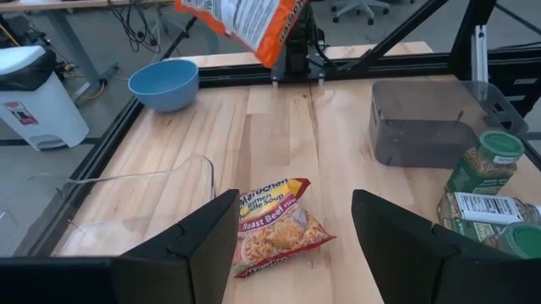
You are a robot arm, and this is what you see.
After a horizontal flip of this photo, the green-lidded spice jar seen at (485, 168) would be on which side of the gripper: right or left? left
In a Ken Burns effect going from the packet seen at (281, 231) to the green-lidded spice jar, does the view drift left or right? right
